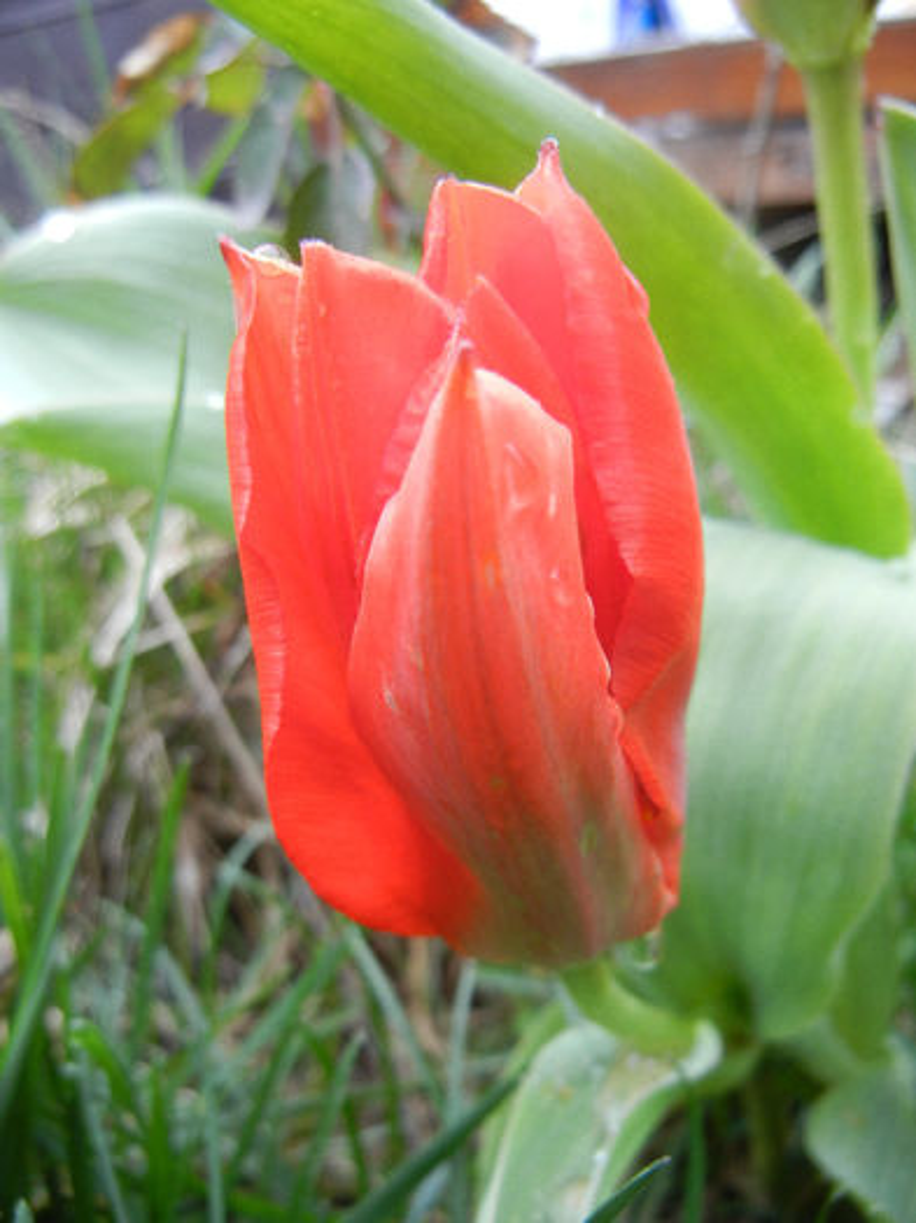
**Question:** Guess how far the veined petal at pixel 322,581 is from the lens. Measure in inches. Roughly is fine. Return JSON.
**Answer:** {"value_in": 6}

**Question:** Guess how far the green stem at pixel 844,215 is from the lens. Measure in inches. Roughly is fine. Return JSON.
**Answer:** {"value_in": 9}

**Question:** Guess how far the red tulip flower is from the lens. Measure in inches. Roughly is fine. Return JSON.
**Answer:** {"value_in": 6}

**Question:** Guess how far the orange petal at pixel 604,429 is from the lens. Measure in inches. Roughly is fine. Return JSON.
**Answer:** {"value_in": 6}

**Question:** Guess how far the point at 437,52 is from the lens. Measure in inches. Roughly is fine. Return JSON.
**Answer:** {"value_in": 7}

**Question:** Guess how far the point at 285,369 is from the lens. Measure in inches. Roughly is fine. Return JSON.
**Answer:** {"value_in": 6}

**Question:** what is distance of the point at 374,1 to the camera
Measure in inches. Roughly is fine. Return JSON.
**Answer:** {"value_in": 7}

